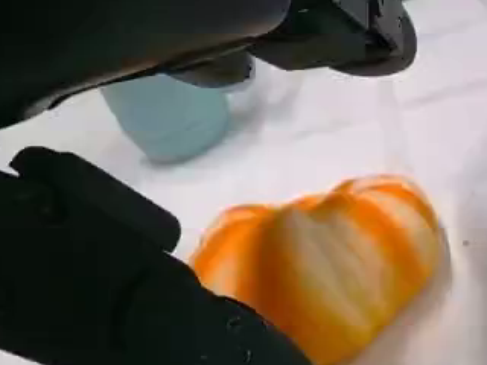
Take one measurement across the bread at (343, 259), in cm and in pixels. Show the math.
Physical size: about 6.6 cm
Edge pixels: (270, 204), (407, 308)
Size in pixels = sqrt((407 - 270)^2 + (308 - 204)^2) = 172 px
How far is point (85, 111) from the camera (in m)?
0.549
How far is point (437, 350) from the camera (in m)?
0.214
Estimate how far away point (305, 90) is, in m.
0.427
